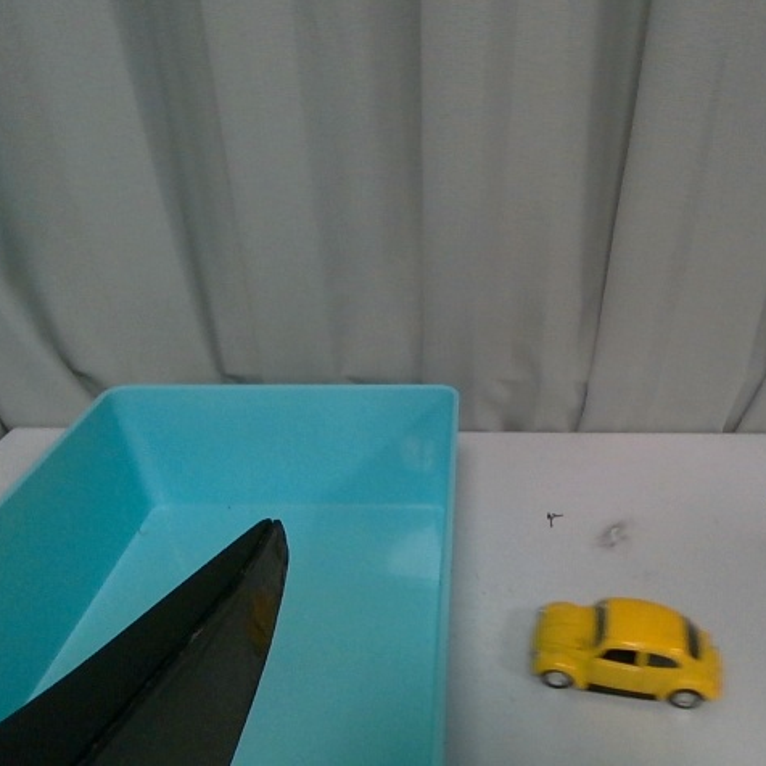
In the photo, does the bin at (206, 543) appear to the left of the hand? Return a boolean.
True
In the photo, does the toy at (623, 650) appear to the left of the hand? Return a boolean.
False
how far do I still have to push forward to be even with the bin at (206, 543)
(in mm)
Still 260 millimeters.
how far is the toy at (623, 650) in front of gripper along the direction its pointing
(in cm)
15.4 centimeters or so.
